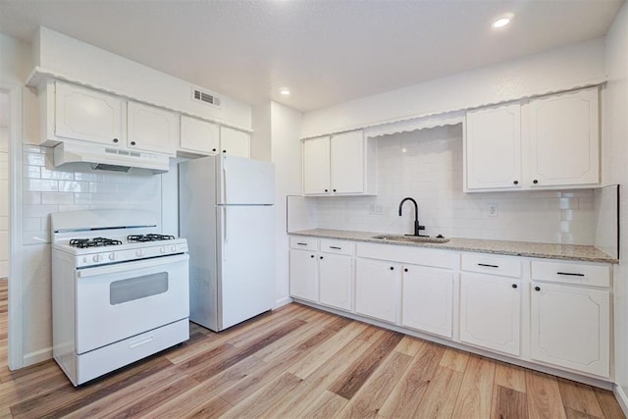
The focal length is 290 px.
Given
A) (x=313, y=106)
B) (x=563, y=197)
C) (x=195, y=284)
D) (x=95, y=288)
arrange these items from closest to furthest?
(x=95, y=288), (x=563, y=197), (x=195, y=284), (x=313, y=106)

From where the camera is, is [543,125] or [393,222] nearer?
[543,125]

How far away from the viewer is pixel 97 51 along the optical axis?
2.32 metres

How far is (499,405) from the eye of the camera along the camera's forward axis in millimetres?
1765

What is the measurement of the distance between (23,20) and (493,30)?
10.8 ft

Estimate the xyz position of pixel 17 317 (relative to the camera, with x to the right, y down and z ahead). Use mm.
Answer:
(-2242, 815, 2154)

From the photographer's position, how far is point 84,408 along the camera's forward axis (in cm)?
175

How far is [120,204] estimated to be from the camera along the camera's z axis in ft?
8.72

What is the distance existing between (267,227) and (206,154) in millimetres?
1050

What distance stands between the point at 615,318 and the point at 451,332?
1031mm

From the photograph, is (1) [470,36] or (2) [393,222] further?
(2) [393,222]

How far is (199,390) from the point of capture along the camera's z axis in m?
1.93

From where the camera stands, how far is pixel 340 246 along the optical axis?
3.14 m

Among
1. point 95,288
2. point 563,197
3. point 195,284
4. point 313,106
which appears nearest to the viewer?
point 95,288

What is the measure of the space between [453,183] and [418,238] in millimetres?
685

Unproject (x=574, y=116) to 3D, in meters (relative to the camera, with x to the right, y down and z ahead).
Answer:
(1.98, -0.71, 2.17)

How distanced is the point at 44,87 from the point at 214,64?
4.13 feet

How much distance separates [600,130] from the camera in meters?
2.10

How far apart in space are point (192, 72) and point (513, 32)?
2.69m

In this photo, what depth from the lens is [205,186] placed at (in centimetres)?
285

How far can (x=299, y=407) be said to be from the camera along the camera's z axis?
5.80ft

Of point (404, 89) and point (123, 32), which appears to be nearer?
point (123, 32)

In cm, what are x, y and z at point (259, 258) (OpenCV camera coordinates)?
(-59, 53, 311)
